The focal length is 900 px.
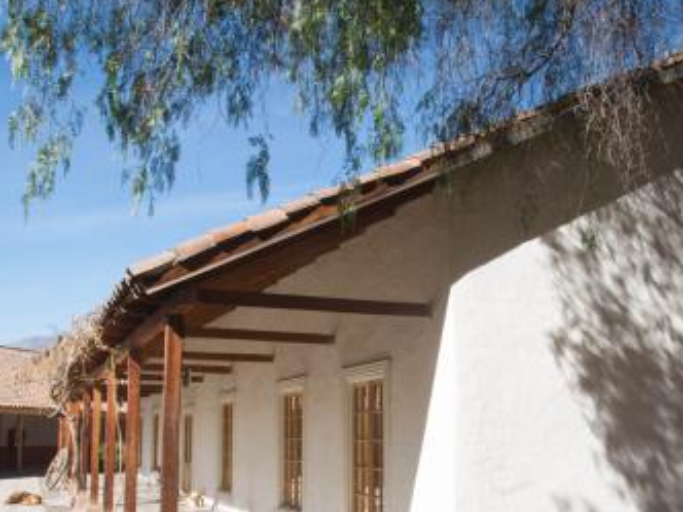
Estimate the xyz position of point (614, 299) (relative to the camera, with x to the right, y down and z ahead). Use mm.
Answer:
(2379, 383, 7752)

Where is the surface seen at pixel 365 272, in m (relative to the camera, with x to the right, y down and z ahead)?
(0.23, 0.17, 8.64)

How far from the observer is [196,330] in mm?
7770

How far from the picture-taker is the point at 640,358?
25.4 ft

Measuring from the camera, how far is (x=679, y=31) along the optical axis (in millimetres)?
6130

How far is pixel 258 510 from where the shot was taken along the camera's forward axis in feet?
38.1

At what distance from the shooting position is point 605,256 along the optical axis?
783cm

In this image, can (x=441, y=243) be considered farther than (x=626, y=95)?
Yes

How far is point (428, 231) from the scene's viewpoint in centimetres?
777

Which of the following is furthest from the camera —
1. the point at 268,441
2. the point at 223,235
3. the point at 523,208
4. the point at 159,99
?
the point at 268,441

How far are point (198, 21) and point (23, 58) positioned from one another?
1011mm

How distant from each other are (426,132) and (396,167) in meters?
0.71

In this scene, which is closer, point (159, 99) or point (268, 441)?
point (159, 99)

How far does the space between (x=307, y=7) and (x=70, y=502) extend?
524 inches

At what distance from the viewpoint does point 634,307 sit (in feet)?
25.7

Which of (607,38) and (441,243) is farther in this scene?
(441,243)

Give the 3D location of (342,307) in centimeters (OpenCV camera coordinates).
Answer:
(1, 41, 696)

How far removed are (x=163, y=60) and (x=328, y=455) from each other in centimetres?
521

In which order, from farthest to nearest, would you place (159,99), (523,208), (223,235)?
(523,208)
(223,235)
(159,99)

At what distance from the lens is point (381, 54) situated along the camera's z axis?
18.0 feet

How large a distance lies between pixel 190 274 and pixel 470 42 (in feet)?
8.02

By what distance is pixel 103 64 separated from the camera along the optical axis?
17.8ft

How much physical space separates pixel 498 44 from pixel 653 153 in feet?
9.28
